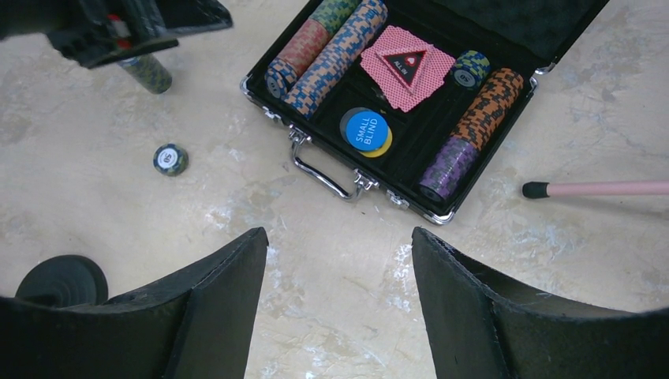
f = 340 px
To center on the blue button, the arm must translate right.
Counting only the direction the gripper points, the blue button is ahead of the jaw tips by 25.7 cm.
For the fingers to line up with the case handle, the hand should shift 4.7 cm to the left.
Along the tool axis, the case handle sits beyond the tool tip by 24.4 cm.
